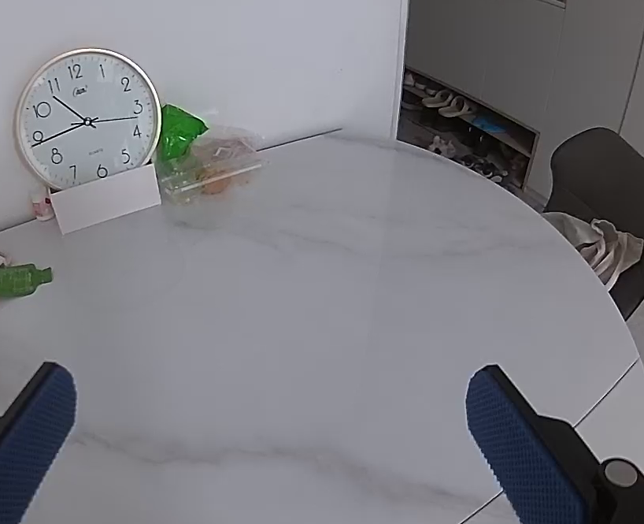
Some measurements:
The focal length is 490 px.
The estimated depth of point column 31, row 63 from the camera is 0.634m.
From where the picture was taken, point column 463, row 133 is about 2.556m away.
From the look of it, point column 500, row 57 is 2.149m from the camera.
